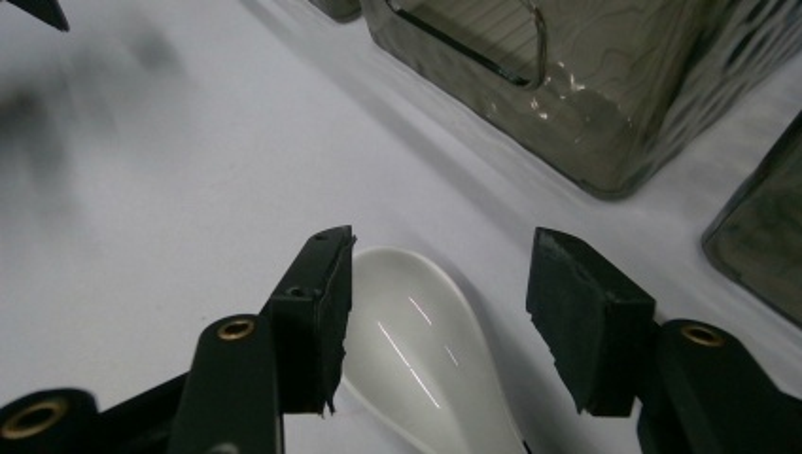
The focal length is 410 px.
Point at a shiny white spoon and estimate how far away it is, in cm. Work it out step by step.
Location: (418, 369)
Edge pixels: (348, 386), (483, 337)
Size in pixels = sqrt((483 - 348)**2 + (386 - 337)**2) = 144 px
Physical size ~ 3.9 cm
Distance from the camera = focal length * physical size / size in pixels = 410 * 3.9 / 144 = 11.1 cm
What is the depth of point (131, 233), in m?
0.19
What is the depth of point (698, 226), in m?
0.13
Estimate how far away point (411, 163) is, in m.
0.17
